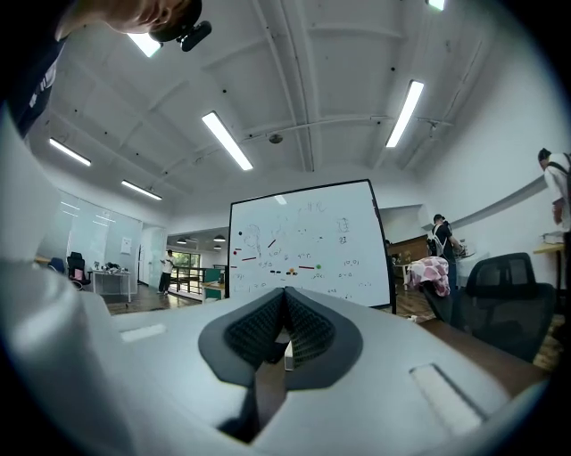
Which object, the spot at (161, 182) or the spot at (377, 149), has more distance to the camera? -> The spot at (161, 182) is farther.
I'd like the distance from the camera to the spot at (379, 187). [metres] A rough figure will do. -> Maybe 3.2 metres.
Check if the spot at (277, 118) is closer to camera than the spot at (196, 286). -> yes
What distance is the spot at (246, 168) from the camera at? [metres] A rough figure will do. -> 2.5 metres, roughly.
